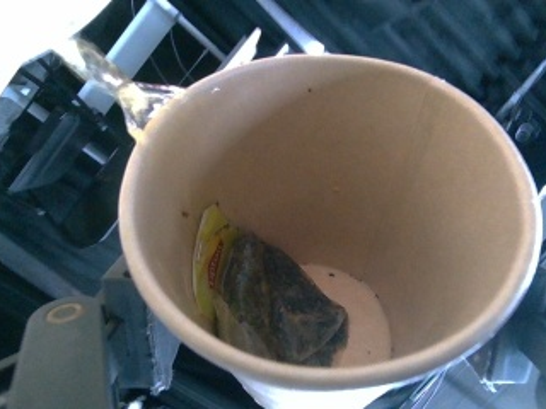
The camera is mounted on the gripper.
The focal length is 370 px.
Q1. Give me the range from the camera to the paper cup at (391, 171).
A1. 10.5 cm

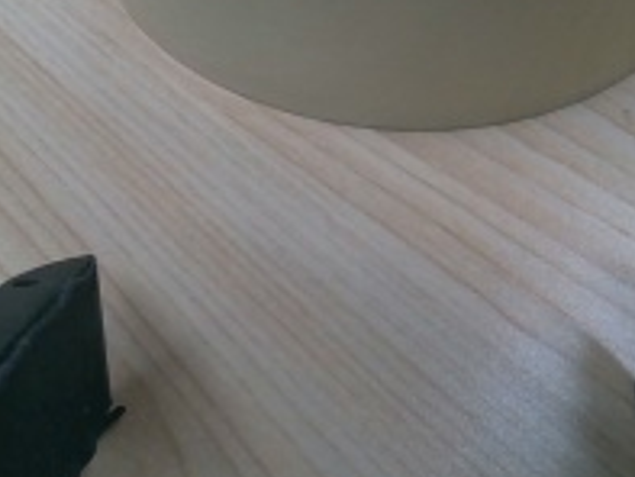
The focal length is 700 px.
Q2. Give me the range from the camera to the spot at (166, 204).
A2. 11.8 cm

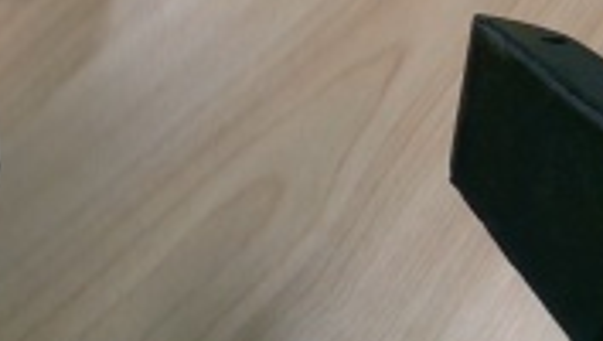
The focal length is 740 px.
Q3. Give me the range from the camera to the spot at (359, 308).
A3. 15.3 cm

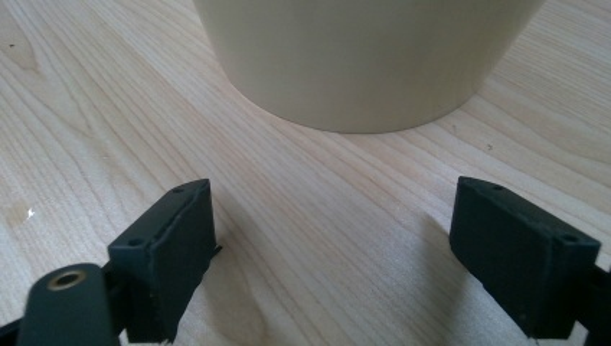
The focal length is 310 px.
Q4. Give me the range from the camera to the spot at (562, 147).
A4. 11.9 cm

